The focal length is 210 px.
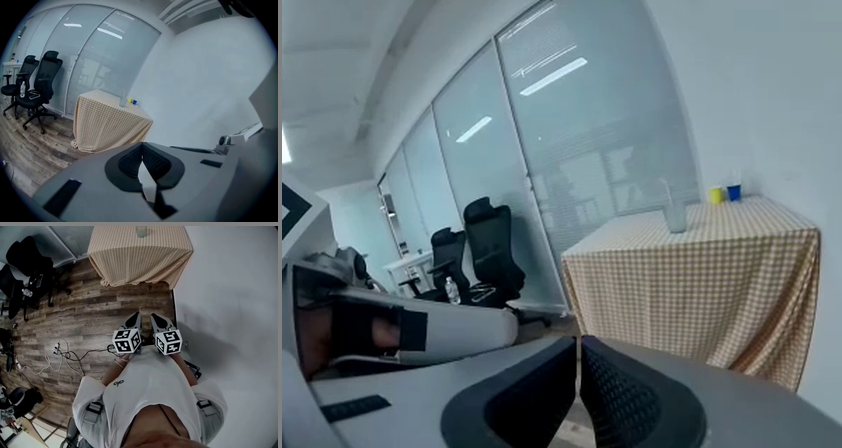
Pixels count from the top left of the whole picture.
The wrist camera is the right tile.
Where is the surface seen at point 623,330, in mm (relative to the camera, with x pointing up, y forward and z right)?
(-396, 713, 226)

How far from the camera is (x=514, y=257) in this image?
1864 mm

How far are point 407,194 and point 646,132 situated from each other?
10.778ft

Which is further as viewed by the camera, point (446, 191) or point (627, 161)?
point (446, 191)

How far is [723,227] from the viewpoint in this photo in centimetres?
54.1

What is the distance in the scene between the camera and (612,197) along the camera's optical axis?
1263 millimetres

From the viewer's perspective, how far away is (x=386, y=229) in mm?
3744

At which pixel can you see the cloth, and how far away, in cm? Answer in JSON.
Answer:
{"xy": [703, 284], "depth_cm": 52.4}

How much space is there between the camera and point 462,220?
2.164m

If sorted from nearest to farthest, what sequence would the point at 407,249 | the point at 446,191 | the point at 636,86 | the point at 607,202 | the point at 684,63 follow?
the point at 684,63 → the point at 636,86 → the point at 607,202 → the point at 446,191 → the point at 407,249

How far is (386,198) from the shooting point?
3.700 metres

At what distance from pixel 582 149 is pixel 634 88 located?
469mm

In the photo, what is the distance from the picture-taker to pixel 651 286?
2.014ft

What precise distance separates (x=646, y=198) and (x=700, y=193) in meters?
0.303

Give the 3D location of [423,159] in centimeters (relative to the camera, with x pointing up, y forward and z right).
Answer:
(80.0, 234.6, -170.9)

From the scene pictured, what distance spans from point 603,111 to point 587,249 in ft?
2.809

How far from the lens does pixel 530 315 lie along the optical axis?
1.807 metres

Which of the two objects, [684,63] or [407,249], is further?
[407,249]
